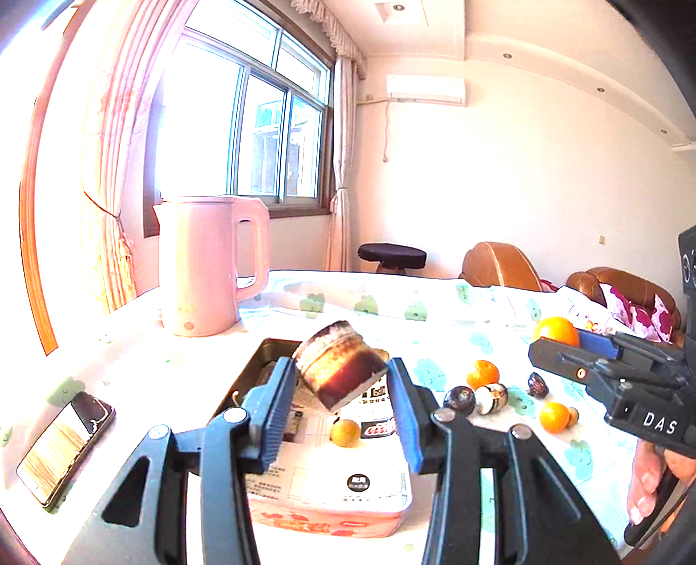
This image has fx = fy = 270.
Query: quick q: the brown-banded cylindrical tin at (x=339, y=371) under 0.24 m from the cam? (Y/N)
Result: Y
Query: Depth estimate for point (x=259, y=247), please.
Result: 0.406 m
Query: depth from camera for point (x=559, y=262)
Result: 2.006 m
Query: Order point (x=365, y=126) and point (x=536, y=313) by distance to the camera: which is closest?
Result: point (x=536, y=313)
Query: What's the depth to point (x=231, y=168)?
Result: 1.285 m
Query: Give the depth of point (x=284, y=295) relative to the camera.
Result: 0.476 m
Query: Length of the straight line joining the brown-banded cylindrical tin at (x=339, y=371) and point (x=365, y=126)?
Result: 2.861 m
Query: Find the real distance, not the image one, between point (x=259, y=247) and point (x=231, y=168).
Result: 1.196 m
